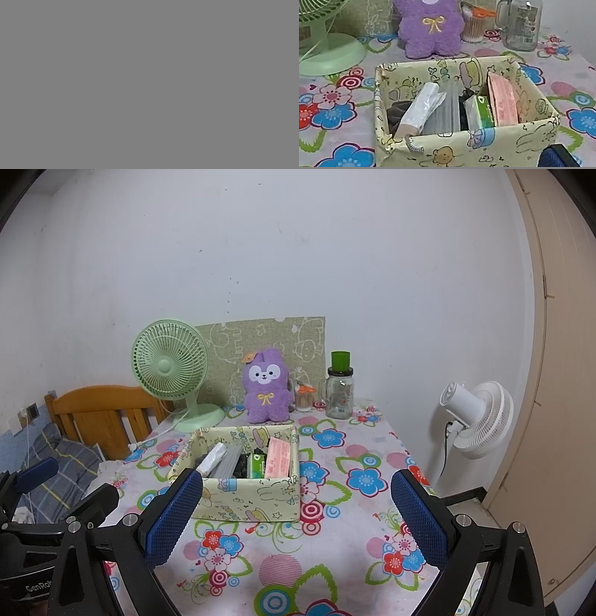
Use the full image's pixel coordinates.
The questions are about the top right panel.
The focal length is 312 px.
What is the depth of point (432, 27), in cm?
62.9
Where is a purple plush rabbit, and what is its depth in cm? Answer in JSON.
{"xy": [428, 8], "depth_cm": 63.3}
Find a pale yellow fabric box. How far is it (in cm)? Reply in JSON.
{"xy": [462, 162], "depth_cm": 30.0}
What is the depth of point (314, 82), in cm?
57.6
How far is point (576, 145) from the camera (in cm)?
38.8
